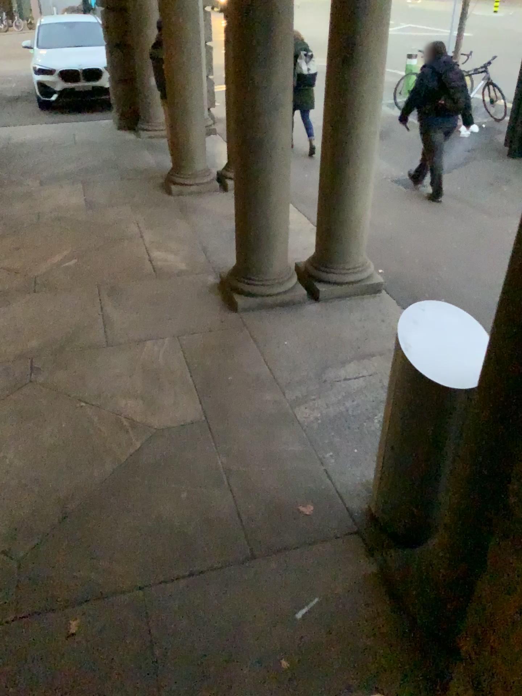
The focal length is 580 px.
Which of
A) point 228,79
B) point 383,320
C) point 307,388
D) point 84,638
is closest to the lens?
point 84,638

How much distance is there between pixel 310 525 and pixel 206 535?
0.48 m

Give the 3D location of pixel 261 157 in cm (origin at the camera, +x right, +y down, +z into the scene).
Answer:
(1, -126, 396)

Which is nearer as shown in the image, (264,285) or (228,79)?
(228,79)

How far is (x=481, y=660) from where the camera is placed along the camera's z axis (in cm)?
129

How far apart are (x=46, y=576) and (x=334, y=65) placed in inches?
139

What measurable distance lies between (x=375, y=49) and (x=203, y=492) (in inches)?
120

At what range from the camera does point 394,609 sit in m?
2.32

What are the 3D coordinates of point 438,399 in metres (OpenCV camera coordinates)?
(0.68, 0.22, 2.19)

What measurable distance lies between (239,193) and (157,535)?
2.52m

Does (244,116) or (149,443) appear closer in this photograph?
(149,443)

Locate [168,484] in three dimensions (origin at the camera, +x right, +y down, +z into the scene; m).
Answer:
(-0.46, 0.72, 2.91)

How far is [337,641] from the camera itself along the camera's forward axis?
2.21 metres

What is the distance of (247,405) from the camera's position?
345 cm

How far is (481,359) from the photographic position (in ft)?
6.15

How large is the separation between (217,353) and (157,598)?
185 centimetres

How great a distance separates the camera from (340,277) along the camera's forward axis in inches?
183

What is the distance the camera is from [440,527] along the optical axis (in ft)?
6.64

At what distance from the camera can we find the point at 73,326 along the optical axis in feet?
13.9

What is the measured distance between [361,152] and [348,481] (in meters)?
2.41

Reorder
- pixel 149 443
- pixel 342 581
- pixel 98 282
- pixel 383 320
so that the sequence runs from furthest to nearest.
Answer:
1. pixel 98 282
2. pixel 383 320
3. pixel 149 443
4. pixel 342 581

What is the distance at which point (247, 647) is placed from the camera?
7.18 feet
